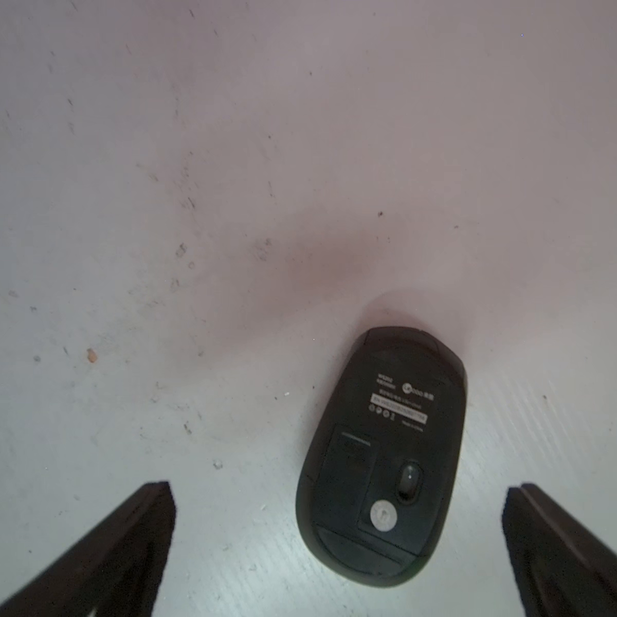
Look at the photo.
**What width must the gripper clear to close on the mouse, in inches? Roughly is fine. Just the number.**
2

